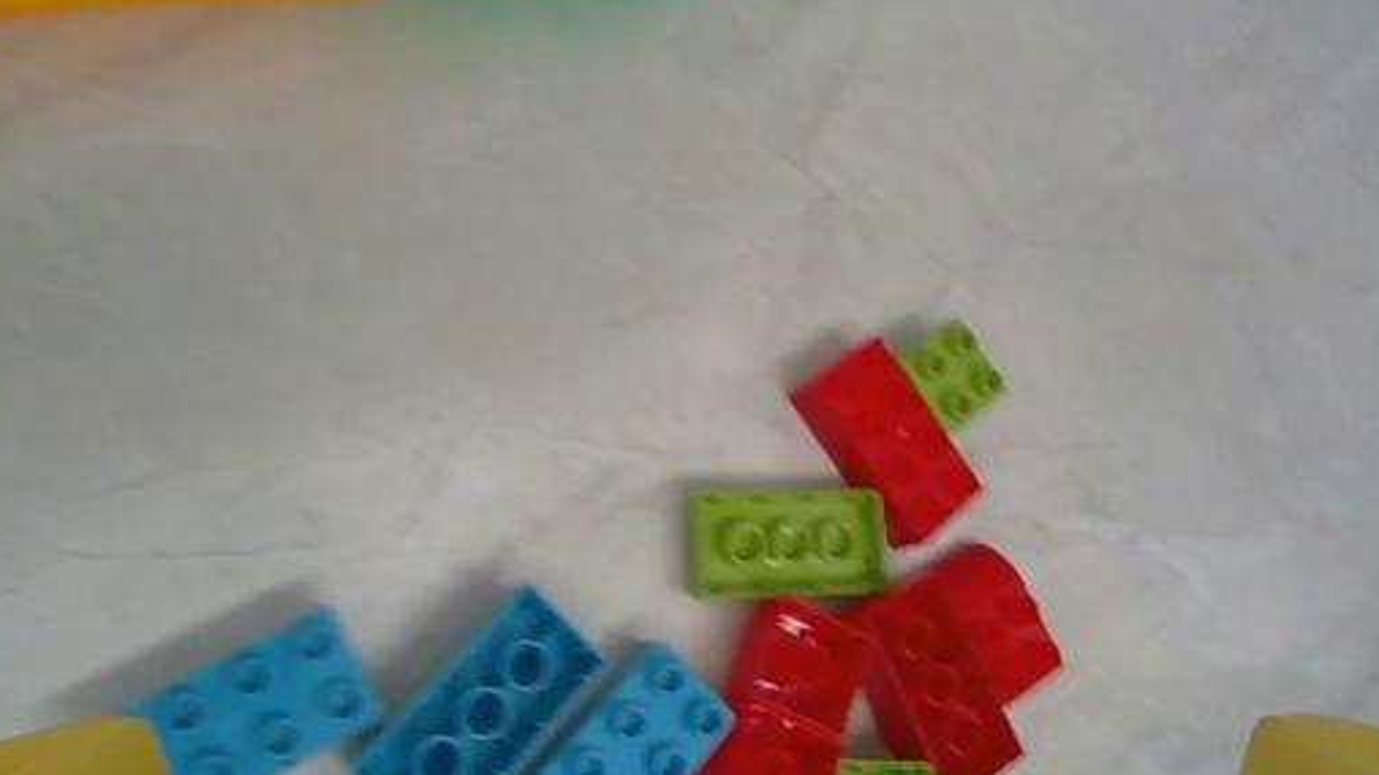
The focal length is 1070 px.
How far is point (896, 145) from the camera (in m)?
0.402
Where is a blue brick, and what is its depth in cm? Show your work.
Position in the image: (441, 762)
Opposite edges: (437, 671), (526, 760)
Size in the image = √((526 − 437)² + (760 − 671)²) = 126 px
Real size ≈ 3.2 cm
Depth = focal length × real size ÷ size in the image = 1070 × 3.2 ÷ 126 = 27.2 cm
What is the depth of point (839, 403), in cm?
34.2
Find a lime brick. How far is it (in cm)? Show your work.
Position in the image: (760, 542)
Opposite edges: (788, 490), (788, 594)
Size in the image = 594 − 490 = 104 px
Real size ≈ 3.2 cm
Depth = focal length × real size ÷ size in the image = 1070 × 3.2 ÷ 104 = 32.9 cm
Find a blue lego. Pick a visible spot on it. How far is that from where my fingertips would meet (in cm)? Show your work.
Where the fingertips would meet: pixel (703, 774), depth ≈ 9.3 cm
Blue lego: pixel (284, 700), depth ≈ 25.9 cm
Ahead = object depth − fingertip depth = 25.9 − 9.3 = 16.6 cm
Right of the fingertips ≈ -10.1 cm
Down from the fingertips ≈ 4.5 cm
Straight-line distance = √(ahead² + right² + down²) = √(16.6² + (-10.1)² + 4.5²) = 19.9 cm
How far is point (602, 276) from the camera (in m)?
0.342
